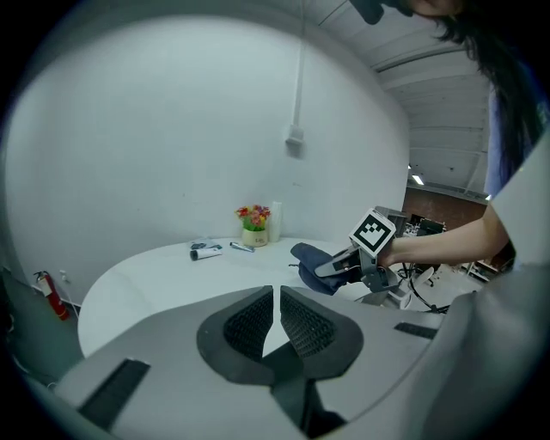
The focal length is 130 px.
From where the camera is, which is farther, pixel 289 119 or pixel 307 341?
pixel 289 119

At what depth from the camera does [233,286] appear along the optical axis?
0.349m

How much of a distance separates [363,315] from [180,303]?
14.98 inches

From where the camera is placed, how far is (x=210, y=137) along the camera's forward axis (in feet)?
1.613

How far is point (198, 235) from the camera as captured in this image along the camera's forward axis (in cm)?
59.4

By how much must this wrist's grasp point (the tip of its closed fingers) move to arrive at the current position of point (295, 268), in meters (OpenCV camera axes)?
(0.063, 0.125, 0.372)

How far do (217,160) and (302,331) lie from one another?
654 mm

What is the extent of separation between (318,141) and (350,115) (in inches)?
16.47

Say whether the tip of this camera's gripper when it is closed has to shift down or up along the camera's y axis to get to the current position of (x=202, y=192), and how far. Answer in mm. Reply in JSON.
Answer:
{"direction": "up", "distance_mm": 192}

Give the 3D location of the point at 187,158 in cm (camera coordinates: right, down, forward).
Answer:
(-39.8, -28.7, 48.1)

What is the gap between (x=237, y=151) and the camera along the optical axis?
1.826ft

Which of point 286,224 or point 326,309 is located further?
point 286,224

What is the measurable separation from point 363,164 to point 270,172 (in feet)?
2.642

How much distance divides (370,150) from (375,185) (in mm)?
327

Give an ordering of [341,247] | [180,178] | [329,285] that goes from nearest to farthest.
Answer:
[329,285], [180,178], [341,247]

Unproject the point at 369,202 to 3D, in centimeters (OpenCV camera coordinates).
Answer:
(85.4, -18.6, 104.6)

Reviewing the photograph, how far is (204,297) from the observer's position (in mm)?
288

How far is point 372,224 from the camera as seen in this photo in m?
0.209

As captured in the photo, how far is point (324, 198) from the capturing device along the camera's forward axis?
824 mm

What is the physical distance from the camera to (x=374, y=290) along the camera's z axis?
0.218 meters

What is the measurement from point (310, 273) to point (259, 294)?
259mm

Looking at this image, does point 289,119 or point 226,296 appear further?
point 289,119

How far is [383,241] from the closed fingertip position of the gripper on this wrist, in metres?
0.202

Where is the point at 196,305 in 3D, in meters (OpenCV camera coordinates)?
(-0.052, 0.054, 0.068)

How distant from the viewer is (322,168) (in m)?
0.756

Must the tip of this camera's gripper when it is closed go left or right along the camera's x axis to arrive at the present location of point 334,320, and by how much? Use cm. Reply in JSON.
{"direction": "right", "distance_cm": 2.3}

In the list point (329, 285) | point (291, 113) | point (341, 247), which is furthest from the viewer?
point (341, 247)
